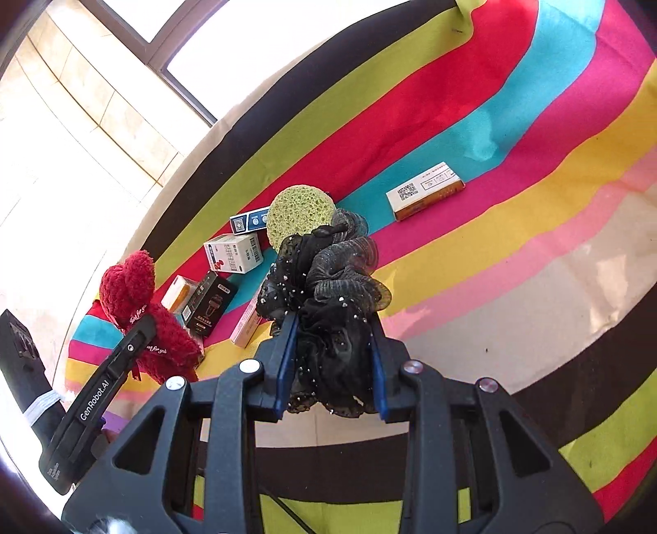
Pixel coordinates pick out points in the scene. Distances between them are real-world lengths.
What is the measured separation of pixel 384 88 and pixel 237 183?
0.22 m

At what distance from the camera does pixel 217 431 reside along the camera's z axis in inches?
2.04

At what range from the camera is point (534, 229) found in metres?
0.14

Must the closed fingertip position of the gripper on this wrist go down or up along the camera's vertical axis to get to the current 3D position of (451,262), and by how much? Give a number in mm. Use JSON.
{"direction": "up", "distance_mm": 40}

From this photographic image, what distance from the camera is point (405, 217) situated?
23.7 centimetres

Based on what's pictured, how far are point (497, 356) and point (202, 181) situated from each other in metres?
0.39

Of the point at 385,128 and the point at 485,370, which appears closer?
the point at 485,370

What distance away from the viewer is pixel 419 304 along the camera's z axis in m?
0.18

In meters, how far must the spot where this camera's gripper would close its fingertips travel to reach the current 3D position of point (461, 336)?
0.09

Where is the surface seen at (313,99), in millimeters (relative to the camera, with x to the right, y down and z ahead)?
(-17, -186, 235)

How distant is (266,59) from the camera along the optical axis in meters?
0.51

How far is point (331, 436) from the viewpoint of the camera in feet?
0.51

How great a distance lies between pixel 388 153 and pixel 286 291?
21.3cm

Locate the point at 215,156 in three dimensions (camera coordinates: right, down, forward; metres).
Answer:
(-0.151, -0.147, 0.290)

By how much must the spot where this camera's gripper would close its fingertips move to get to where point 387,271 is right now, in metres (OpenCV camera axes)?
(0.050, -0.032, 0.086)

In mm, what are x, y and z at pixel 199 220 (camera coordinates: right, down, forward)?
(-199, -71, 347)

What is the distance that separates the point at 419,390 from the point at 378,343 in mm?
29

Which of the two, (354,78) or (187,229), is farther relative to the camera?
(187,229)

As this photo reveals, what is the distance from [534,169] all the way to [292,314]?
0.789 ft

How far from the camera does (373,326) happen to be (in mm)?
105

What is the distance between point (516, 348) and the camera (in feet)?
0.38

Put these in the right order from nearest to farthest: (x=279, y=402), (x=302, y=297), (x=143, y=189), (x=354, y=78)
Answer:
(x=279, y=402) < (x=302, y=297) < (x=354, y=78) < (x=143, y=189)

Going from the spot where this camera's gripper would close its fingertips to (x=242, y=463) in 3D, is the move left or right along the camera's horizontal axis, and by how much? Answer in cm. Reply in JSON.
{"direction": "left", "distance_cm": 2.1}

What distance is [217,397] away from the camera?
0.210 ft

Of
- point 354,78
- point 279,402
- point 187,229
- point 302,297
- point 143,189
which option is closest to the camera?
point 279,402

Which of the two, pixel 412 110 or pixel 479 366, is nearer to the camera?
pixel 479 366

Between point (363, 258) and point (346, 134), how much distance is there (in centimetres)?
19.2
